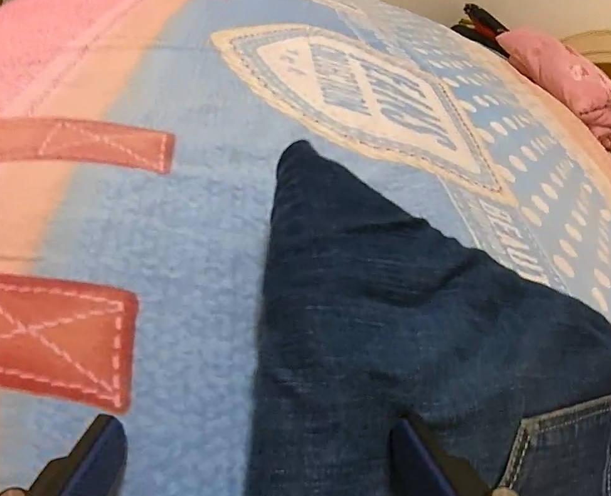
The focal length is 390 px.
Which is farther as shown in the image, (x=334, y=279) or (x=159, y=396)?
(x=334, y=279)

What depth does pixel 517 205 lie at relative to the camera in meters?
0.329

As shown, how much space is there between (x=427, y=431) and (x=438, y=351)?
4.3cm

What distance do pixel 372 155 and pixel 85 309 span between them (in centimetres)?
22.1

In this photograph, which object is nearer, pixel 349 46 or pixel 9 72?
pixel 9 72

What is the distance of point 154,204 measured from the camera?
0.159m

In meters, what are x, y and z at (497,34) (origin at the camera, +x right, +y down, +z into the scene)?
(0.910, -1.030, 1.428)

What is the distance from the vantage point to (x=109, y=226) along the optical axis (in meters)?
0.141

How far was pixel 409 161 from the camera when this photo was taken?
0.953ft

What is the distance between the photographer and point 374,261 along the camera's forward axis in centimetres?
15.5

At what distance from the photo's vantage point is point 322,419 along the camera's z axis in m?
0.113

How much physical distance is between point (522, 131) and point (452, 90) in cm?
14.5

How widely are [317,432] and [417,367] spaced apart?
4.7cm

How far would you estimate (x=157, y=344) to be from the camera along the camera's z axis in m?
0.119

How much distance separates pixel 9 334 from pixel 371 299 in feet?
0.433

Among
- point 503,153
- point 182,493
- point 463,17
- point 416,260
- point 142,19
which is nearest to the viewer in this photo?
point 182,493

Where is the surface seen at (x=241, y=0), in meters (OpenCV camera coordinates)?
(-0.077, -0.369, 0.475)

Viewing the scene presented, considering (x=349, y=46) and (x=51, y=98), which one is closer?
(x=51, y=98)

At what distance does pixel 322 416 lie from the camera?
0.114 m

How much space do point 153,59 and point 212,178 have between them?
0.496 ft

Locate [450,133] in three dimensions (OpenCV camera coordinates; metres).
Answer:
(0.155, -0.126, 0.379)

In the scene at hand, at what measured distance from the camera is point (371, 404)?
11.9 centimetres

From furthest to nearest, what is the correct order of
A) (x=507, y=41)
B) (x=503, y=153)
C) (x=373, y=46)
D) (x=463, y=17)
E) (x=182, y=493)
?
(x=463, y=17) > (x=507, y=41) > (x=373, y=46) > (x=503, y=153) > (x=182, y=493)
